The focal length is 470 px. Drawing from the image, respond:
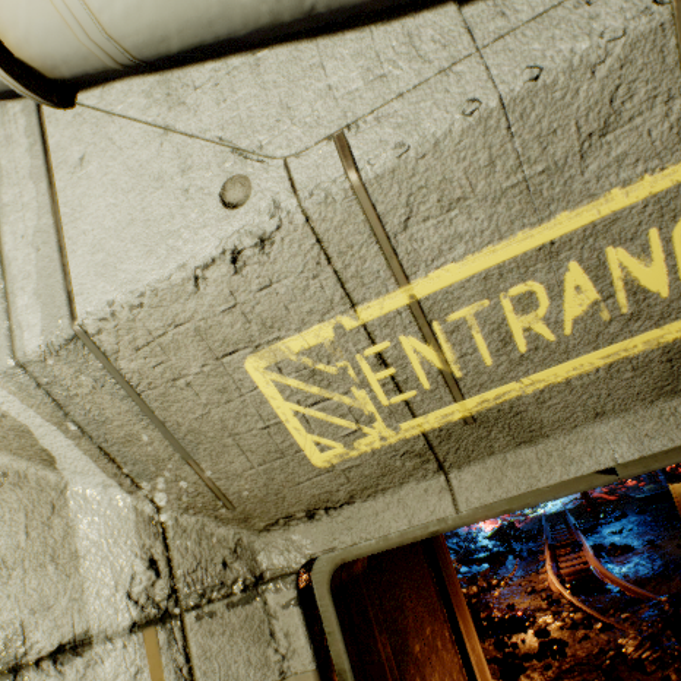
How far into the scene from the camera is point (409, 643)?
6.35 ft

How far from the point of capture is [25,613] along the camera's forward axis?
125 centimetres

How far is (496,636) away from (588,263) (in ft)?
23.2

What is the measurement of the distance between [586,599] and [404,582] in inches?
264

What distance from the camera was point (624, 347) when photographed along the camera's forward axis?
1.06 meters

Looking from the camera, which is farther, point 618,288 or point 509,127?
point 618,288

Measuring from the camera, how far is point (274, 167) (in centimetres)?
106

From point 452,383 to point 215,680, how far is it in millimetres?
1076

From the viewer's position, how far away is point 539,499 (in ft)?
4.13

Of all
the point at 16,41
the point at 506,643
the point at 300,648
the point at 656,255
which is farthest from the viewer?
the point at 506,643

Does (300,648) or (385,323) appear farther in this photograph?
(300,648)

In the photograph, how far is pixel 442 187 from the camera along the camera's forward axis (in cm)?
96

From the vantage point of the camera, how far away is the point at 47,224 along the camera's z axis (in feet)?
4.31

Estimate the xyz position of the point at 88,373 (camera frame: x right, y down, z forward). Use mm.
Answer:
(-644, 92, 1246)

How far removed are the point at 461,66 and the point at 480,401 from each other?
721 millimetres

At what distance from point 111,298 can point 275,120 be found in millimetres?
558

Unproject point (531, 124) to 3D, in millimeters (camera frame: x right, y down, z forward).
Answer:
(361, -399, 901)

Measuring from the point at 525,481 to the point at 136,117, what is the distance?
1.36m

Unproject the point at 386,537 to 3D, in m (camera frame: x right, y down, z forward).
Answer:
(0.15, 0.62, 1.40)

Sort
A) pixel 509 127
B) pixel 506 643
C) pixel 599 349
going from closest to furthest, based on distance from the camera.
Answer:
pixel 509 127, pixel 599 349, pixel 506 643

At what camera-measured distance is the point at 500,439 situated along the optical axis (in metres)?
1.20

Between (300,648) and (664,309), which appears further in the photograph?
(300,648)

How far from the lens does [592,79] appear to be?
2.82 ft
